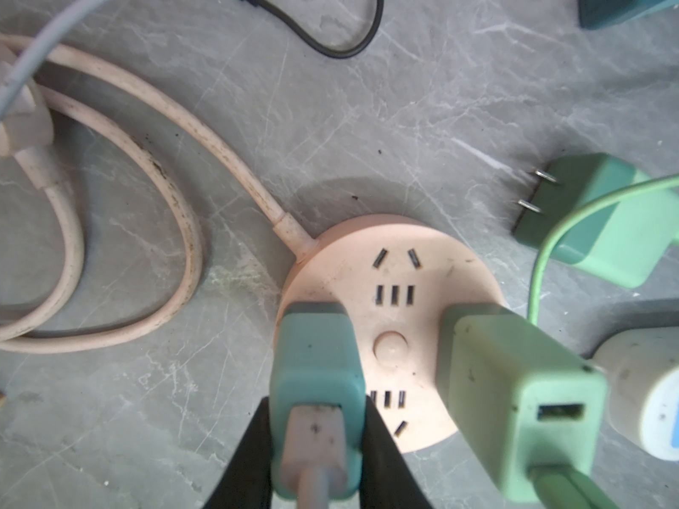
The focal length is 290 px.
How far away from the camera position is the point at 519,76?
0.431 ft

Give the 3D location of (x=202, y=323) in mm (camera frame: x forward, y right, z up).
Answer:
(143, -72, -33)

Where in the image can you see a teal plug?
(316,348)

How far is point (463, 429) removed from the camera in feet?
0.340

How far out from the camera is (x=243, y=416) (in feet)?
0.518

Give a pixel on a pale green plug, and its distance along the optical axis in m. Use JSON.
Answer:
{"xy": [514, 387], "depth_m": 0.080}

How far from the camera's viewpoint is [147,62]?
11.5 centimetres

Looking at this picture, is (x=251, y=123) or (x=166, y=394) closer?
(x=251, y=123)

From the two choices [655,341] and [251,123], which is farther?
[655,341]

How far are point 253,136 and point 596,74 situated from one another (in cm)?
15.4

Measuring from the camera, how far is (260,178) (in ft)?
0.427

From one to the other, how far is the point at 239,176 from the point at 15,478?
218mm

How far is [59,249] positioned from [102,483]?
133mm

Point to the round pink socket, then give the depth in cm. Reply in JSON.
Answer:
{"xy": [394, 273], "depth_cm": 11.6}

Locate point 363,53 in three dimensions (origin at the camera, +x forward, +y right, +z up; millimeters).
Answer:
(123, 10, 82)

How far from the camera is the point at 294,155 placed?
13.0 centimetres

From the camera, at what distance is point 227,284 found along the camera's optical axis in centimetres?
14.0

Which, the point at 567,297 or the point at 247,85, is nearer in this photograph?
the point at 247,85

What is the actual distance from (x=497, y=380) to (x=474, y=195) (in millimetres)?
84

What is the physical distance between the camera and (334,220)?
13.8 centimetres
